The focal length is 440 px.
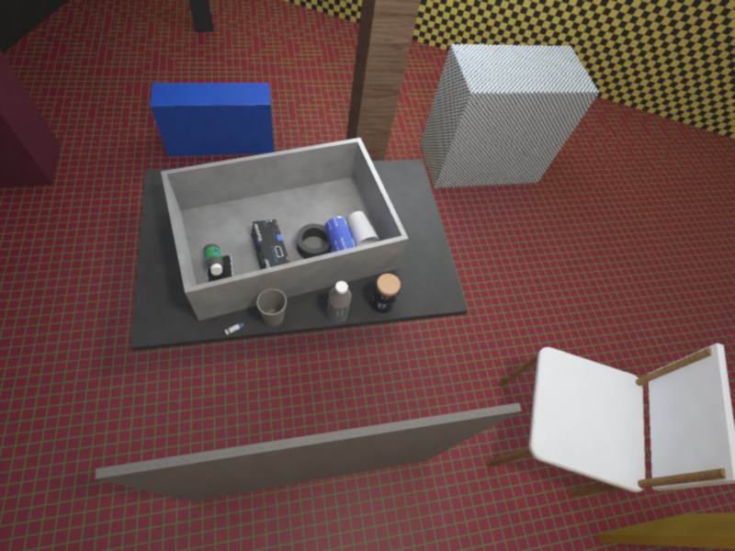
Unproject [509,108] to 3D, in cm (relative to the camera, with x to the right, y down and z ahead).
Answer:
(72.2, -84.8, 226.2)

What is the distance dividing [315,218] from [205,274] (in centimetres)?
38.5

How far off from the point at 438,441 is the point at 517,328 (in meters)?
1.127

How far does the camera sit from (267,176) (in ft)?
4.596

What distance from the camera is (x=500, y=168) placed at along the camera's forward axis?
8.764 feet

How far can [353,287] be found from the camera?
1.341m

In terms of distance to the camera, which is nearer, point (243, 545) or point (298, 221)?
point (298, 221)

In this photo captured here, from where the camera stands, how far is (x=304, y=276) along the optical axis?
1.225 m

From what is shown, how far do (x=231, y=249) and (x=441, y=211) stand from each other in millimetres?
1579

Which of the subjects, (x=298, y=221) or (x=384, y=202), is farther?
(x=298, y=221)

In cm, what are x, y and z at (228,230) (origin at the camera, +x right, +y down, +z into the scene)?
(-43.2, -14.1, 138.1)

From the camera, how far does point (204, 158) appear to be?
2.612 metres

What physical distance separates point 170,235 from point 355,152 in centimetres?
63.0

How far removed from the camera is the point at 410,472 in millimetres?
1913

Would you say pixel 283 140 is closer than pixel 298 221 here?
No

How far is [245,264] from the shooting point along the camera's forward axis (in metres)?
1.329

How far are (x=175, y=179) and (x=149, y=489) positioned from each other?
0.868m

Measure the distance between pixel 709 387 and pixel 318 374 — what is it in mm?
1472

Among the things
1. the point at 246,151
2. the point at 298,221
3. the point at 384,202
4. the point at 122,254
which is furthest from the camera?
the point at 246,151

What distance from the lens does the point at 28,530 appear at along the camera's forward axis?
5.397ft

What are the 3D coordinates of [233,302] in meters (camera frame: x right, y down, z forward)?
(-0.363, 0.074, 1.209)

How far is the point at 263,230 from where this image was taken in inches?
51.37

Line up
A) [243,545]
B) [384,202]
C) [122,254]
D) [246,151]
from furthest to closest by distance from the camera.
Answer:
[246,151] > [122,254] > [243,545] > [384,202]
